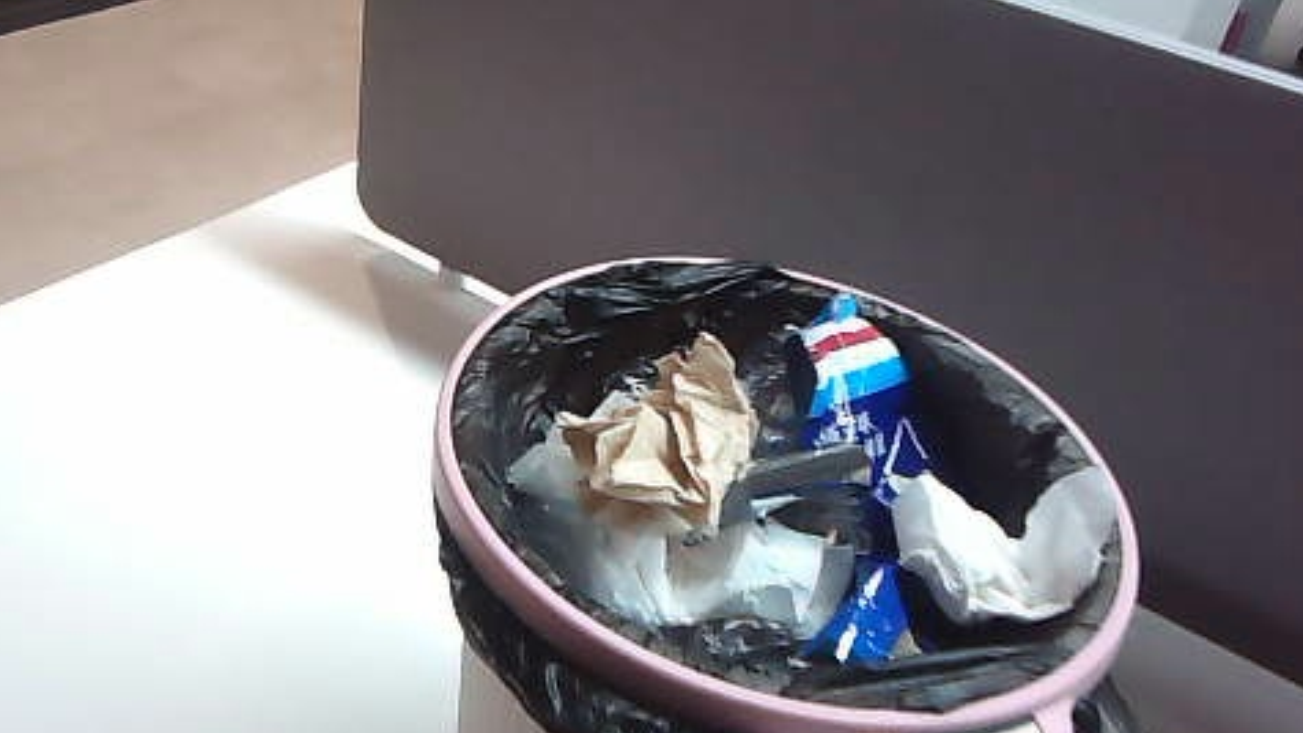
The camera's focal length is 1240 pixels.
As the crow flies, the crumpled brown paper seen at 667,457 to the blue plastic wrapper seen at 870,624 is 8.4 centimetres.
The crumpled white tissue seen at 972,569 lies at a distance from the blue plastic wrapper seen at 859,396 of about 9.7 centimetres.
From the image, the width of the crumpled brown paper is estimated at 5.0 centimetres.
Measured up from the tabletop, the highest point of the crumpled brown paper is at 28.7 centimetres.
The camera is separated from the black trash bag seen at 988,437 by 49.0 centimetres.
